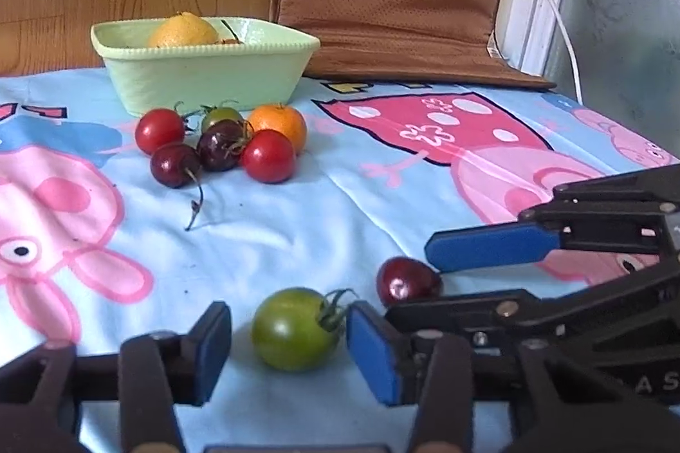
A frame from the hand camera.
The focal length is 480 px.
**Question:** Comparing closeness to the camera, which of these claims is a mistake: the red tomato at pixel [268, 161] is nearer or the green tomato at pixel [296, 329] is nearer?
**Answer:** the red tomato is nearer

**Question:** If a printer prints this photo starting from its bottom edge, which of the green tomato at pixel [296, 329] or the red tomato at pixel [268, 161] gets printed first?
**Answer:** the green tomato

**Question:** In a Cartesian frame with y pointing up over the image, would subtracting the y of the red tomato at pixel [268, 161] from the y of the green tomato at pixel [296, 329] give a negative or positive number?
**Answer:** negative

